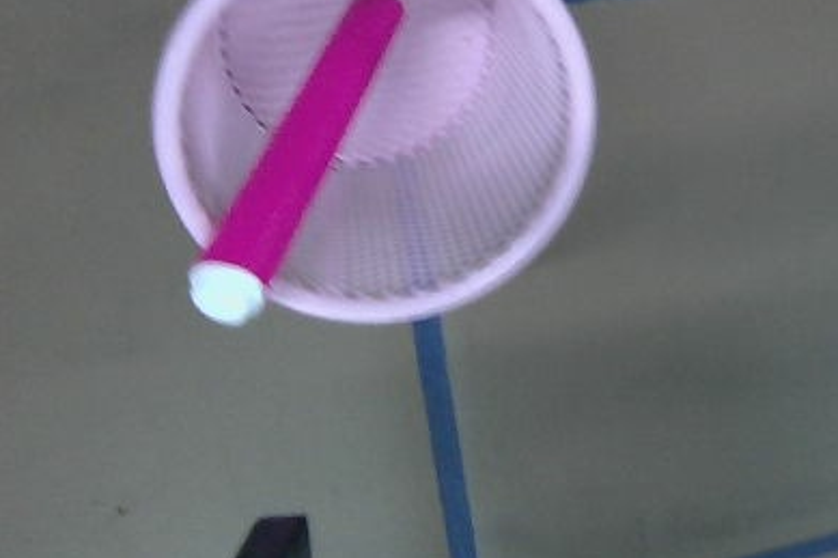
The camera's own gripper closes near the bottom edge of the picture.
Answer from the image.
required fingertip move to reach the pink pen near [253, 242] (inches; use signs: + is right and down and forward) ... -3, -1, 2
